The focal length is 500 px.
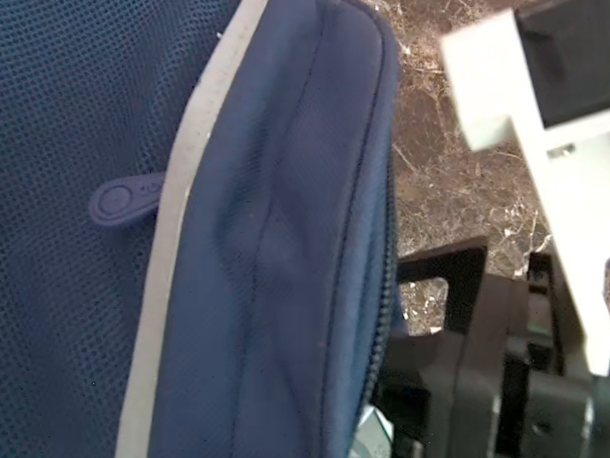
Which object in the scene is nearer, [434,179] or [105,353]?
[105,353]

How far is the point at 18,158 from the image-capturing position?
0.439 feet

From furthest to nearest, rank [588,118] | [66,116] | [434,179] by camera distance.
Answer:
[434,179] → [66,116] → [588,118]

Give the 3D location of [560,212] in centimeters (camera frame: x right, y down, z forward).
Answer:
(6.3, -0.4, 12.0)

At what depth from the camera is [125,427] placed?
11.4cm

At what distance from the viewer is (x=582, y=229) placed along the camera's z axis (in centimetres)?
12.0

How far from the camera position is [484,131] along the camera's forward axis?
0.407 feet

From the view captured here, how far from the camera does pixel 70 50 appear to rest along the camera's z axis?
145mm

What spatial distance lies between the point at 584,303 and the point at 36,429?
0.426 ft

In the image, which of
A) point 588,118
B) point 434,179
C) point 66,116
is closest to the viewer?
point 588,118

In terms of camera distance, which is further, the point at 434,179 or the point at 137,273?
the point at 434,179

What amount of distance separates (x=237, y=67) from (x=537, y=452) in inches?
4.64

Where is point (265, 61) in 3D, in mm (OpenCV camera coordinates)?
(-11, -45, 142)

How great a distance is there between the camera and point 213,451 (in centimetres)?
10.9

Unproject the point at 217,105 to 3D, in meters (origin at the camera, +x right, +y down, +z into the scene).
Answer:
(-0.023, -0.031, 0.135)

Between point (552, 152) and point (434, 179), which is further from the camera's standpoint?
point (434, 179)

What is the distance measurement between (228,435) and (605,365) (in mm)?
90

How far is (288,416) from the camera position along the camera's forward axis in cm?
9.9

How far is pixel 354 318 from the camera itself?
0.095 meters

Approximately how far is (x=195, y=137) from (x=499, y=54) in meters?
0.079

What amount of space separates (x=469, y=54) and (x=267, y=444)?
0.096m

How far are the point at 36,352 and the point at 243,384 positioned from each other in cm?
5.0

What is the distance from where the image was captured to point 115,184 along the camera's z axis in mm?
134
